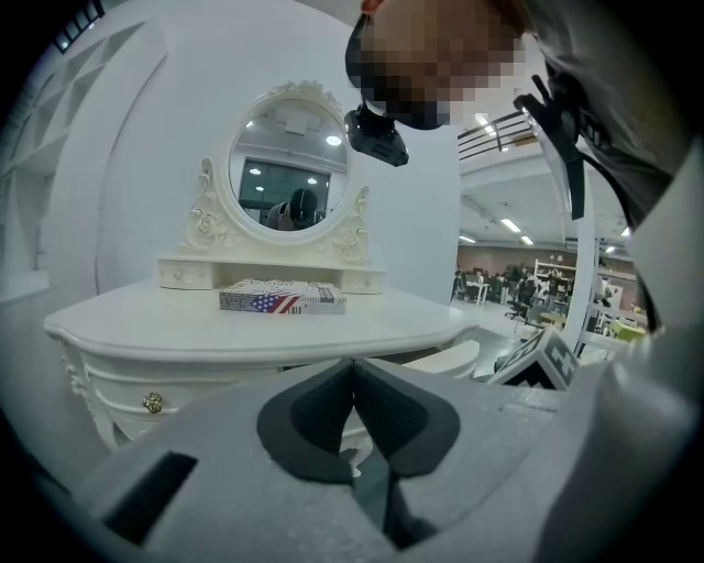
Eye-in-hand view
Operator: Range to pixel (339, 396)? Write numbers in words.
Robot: Nine centimetres
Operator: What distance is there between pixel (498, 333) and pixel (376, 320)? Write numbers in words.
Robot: Three hundred three centimetres
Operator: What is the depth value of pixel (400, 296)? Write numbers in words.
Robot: Fifty-nine centimetres
